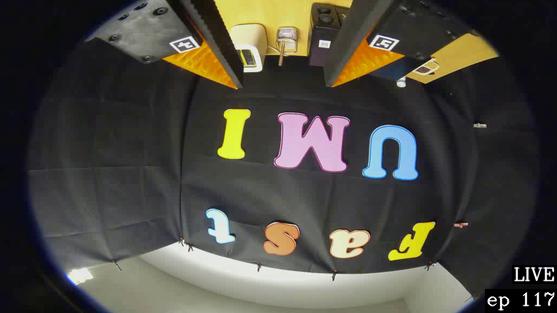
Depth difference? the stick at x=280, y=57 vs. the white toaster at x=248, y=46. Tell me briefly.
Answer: Something like 12.3 cm.
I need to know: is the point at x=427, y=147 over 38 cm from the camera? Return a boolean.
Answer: True
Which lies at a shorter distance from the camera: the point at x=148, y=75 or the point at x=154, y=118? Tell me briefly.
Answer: the point at x=148, y=75
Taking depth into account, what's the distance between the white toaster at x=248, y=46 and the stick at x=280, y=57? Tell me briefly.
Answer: Roughly 16.3 cm in a straight line.
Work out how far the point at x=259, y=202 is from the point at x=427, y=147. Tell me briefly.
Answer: My estimate is 98.7 cm.
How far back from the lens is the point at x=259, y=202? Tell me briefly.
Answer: Somewhere near 90.0 cm.
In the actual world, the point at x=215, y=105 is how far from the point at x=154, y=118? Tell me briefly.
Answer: About 36.9 cm, straight-line.
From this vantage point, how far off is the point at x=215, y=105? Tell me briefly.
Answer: Somewhere near 91.9 cm.
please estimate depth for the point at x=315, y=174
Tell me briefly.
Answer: About 84.1 cm from the camera.
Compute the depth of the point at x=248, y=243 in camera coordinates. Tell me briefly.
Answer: It's roughly 92.7 cm from the lens.
